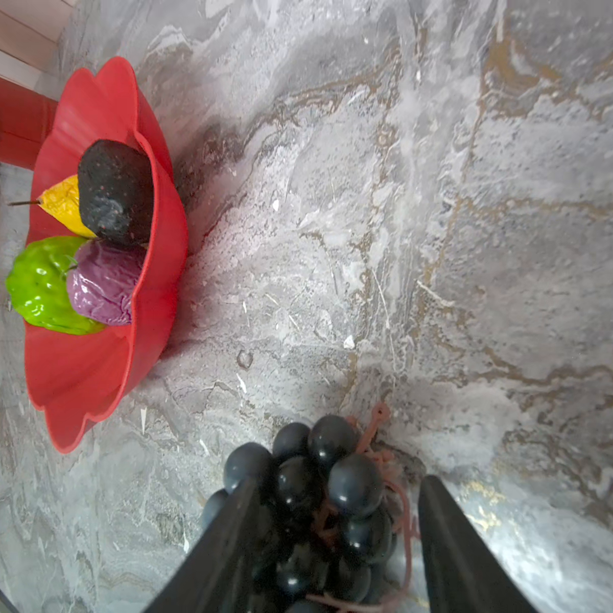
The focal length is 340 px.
After mirroring the image top-to-bottom, is the dark avocado on the right or left side?
left
Shifting the gripper to the camera's left: is that moving closer to the dark avocado?
yes
Is there more horizontal room between the red scalloped fruit bowl at pixel <81, 371> and the right edge of the photo than between it and the left edge?
yes
